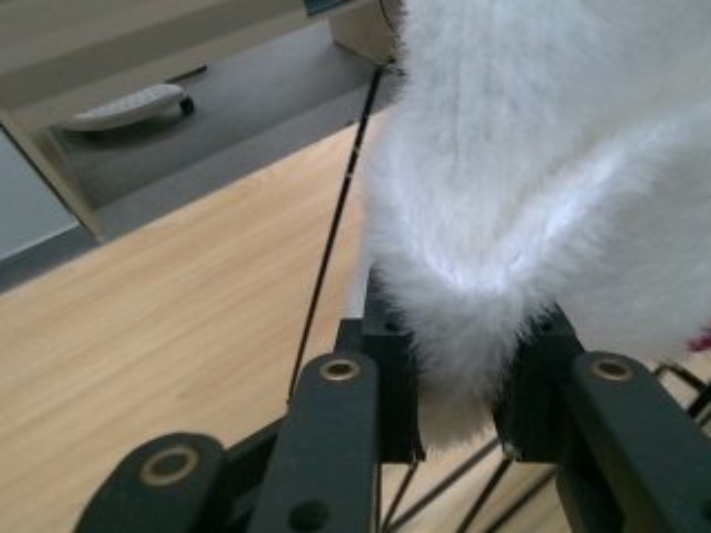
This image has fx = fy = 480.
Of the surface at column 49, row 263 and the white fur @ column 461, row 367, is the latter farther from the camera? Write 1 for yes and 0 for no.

0

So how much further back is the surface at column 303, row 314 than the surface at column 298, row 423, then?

276 millimeters

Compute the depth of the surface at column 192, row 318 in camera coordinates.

351 millimeters

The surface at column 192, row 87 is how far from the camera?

1878 millimeters

